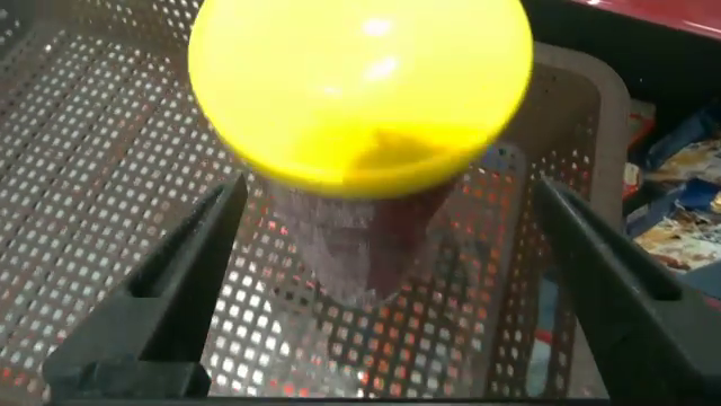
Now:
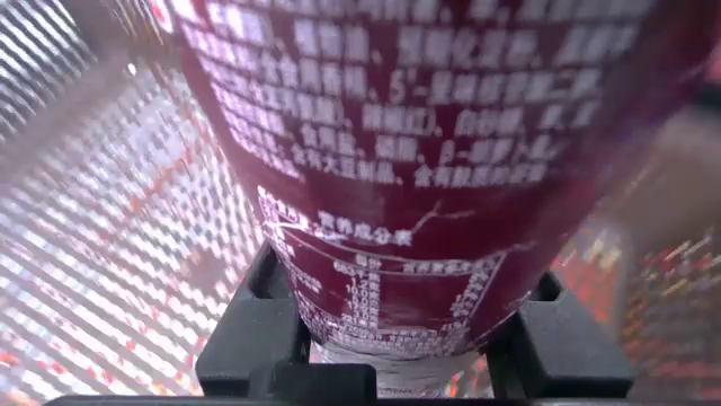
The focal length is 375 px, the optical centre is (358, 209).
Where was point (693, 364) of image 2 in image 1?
hidden
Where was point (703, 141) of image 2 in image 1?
[570, 68]
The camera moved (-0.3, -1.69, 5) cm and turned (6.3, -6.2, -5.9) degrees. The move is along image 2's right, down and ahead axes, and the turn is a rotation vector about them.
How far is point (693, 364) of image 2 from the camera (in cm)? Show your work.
Match in image 1: hidden, so can't triangulate
Estimated depth ~ 16.3 cm
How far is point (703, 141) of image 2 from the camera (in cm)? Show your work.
Match in image 1: (570, 68)
Lens distortion: small
Without the rotation = (570, 68) rotated by (-6.3, 6.2, 5.9) degrees = (631, 130)
Shift in x = 631 - 703 = -72 px
Pixels from centre = 631 - 358 = 273 px
Depth = (focal length * move right - pixels from centre * move ahead) / shift = (375 * (-0.3) - 273 * 5) / (-72) = (-112.5 - 1365) / (-72) = -1477.5 / (-72) = 20.5 cm
